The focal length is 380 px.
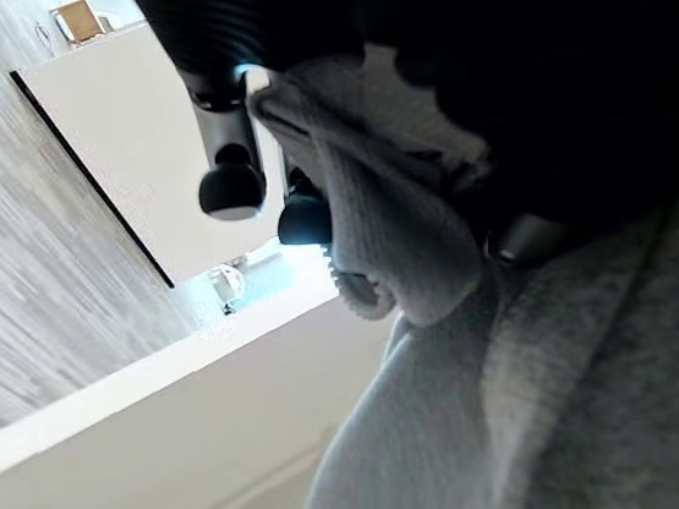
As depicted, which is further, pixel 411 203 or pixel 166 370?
pixel 166 370

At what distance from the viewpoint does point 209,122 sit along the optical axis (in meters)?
0.11

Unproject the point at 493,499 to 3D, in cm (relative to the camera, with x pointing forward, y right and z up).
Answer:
(8.8, 3.6, -5.8)

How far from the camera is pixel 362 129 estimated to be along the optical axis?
0.228ft

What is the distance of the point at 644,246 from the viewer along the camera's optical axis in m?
0.06

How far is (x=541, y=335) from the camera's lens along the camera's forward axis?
6.3 cm

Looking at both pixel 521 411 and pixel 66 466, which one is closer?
pixel 521 411

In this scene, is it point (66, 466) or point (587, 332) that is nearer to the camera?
point (587, 332)

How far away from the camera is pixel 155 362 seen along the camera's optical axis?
69.2 centimetres

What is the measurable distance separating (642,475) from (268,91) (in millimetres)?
85

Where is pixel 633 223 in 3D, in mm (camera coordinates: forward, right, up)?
(60, 47, 5)

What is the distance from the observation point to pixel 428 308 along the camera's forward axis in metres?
0.08

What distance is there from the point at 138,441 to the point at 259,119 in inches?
31.04

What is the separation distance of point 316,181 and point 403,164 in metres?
0.03

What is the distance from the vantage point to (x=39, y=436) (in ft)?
2.08

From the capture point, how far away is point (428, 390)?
109mm

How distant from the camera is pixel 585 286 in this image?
62 mm

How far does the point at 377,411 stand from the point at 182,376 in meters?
0.63

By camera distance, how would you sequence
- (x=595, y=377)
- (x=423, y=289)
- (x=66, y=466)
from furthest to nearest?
(x=66, y=466) > (x=423, y=289) > (x=595, y=377)

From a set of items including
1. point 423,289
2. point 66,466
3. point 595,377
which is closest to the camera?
point 595,377

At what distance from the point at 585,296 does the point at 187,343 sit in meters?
0.74

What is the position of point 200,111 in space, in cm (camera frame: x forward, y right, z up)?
(11.4, -4.0, 4.1)
